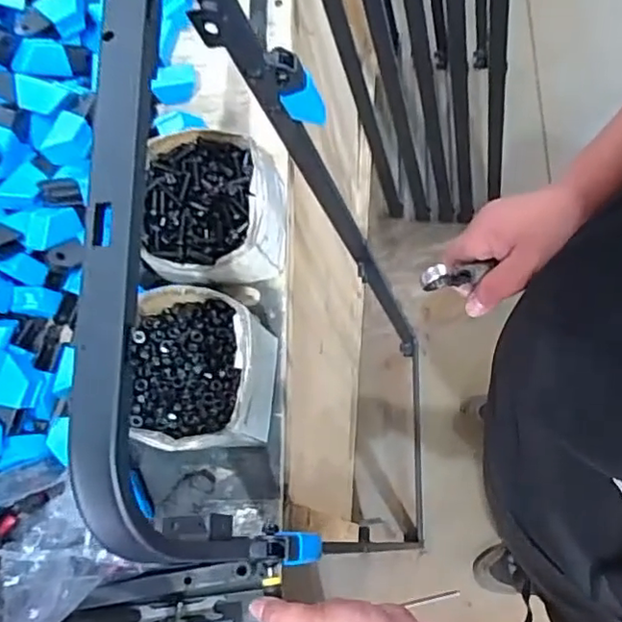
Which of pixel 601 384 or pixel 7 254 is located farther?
pixel 7 254

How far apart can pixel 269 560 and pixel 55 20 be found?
0.671 meters

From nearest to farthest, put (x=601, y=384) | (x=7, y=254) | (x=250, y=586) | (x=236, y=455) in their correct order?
(x=601, y=384) < (x=250, y=586) < (x=236, y=455) < (x=7, y=254)

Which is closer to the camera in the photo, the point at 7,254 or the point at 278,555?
the point at 278,555

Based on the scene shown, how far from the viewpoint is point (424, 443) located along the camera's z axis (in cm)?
133.8

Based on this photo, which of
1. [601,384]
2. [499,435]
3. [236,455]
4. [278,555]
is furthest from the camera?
[236,455]

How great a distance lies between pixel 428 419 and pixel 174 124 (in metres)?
0.811

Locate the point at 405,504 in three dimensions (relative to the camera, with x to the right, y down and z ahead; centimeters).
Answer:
(21.7, 44.7, 132.7)

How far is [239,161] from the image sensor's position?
2.398 ft

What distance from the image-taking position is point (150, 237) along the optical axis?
712mm

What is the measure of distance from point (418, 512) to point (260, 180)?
2.937 ft

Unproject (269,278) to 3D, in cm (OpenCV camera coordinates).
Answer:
(-3.8, -2.9, 74.5)

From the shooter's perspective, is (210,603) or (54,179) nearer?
(210,603)

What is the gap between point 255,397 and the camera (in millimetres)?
641

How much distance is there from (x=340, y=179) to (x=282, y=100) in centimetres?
72.7

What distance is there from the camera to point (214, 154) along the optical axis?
29.10 inches

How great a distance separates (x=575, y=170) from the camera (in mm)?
440

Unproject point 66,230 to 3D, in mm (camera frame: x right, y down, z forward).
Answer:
(-244, -72, 749)

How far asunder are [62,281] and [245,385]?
268 millimetres

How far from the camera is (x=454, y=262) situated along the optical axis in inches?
19.15

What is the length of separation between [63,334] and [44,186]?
0.156 meters

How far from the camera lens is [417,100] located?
1347 mm

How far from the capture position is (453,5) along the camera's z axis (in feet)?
3.600
